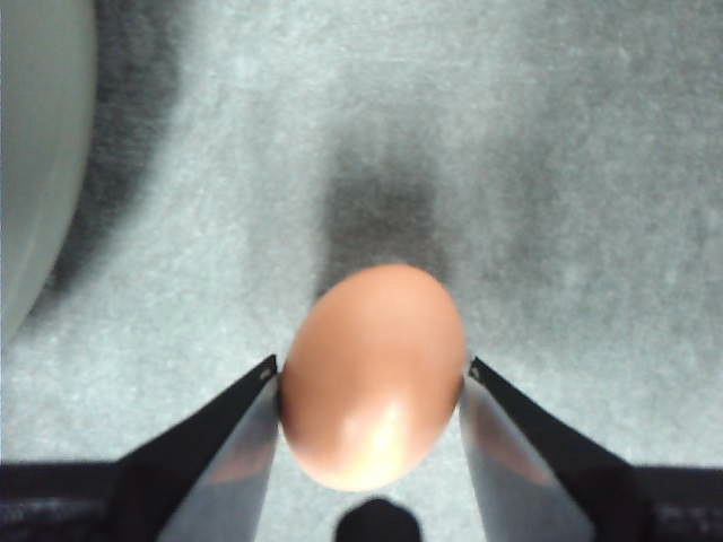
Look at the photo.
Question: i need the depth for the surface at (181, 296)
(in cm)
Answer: 15.6 cm.

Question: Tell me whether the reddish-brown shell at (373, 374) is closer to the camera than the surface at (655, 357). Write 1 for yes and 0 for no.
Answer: 1

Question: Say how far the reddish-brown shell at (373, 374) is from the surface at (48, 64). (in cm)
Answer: 9.3 cm.

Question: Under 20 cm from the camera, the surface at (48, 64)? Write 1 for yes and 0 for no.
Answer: 1

